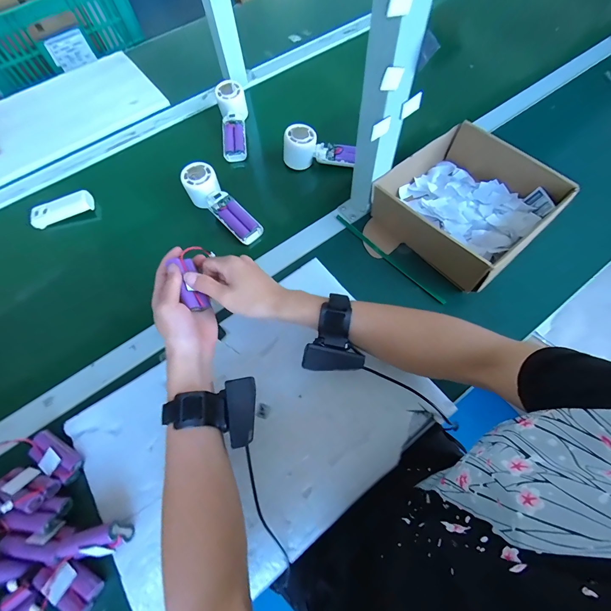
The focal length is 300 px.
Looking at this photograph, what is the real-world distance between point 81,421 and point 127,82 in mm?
746

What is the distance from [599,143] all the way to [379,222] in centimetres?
78.3

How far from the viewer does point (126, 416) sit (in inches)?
15.41

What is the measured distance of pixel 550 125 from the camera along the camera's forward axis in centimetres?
87.9

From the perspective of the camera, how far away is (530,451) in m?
0.227

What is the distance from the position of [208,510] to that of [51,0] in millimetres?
1277

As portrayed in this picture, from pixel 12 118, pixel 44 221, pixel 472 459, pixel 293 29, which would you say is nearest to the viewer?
pixel 472 459

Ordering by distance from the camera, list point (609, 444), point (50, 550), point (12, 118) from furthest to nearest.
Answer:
point (12, 118) > point (50, 550) > point (609, 444)

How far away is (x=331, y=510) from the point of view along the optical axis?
1.114 ft

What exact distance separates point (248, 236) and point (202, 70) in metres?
0.720

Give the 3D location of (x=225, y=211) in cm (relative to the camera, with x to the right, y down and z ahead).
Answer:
(-13.2, -15.6, 50.5)

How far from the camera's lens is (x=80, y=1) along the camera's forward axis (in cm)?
83.6

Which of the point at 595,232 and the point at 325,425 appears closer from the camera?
the point at 325,425

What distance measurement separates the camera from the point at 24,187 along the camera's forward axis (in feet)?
1.952

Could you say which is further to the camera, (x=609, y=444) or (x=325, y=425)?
(x=325, y=425)

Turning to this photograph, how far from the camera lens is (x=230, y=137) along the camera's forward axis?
0.588m

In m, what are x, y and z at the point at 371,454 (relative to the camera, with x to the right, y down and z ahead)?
(0.078, 0.176, 0.358)

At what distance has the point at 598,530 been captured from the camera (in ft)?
0.547

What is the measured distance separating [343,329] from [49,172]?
68.4 centimetres

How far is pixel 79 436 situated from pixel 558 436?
49.4 centimetres

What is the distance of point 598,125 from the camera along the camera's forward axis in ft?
2.519

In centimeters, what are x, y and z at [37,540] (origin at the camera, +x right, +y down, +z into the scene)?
(-28.3, 24.8, 32.0)

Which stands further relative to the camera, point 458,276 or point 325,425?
point 458,276
